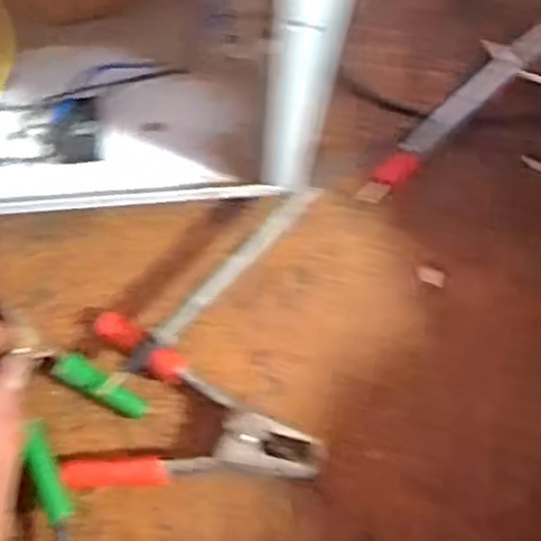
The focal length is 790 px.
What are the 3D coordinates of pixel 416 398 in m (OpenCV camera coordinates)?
(0.064, 0.056, 0.354)

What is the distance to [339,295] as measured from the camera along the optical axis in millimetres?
364

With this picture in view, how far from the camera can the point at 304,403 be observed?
34.6cm

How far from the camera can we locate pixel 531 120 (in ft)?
1.259

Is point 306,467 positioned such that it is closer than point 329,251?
Yes

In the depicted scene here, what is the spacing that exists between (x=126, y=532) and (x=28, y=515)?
1.61 inches

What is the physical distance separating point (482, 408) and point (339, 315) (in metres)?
0.074

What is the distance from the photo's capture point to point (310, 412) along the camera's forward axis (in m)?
0.346

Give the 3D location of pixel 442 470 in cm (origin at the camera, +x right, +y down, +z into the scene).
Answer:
(7.3, 8.5, 34.4)

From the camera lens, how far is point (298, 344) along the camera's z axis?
357mm

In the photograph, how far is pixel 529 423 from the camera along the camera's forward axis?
0.350m

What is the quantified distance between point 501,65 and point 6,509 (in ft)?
0.951

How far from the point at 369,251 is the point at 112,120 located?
133mm

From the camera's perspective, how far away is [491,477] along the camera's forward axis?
0.344m

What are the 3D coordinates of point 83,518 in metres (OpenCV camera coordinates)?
(-0.078, 0.102, 0.334)

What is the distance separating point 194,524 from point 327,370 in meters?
0.085

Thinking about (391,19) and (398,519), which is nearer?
(398,519)

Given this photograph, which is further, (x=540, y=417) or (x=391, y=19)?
(x=391, y=19)

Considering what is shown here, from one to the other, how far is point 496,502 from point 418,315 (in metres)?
0.085

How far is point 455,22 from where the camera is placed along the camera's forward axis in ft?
1.300

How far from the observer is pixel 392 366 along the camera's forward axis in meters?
0.358
